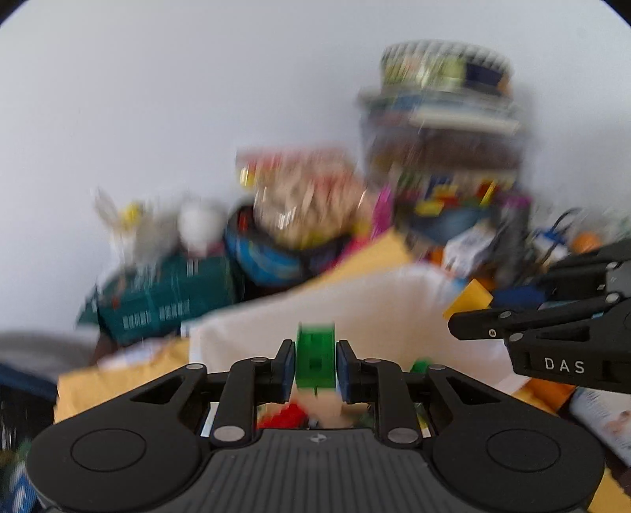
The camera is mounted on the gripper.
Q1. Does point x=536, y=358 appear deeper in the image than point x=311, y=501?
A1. Yes

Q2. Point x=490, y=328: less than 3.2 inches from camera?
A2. No

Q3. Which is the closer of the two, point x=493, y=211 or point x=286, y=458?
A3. Point x=286, y=458

